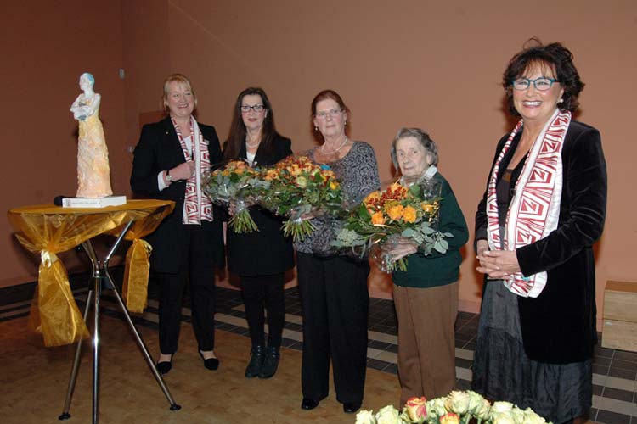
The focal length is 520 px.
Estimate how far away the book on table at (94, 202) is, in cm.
251.2
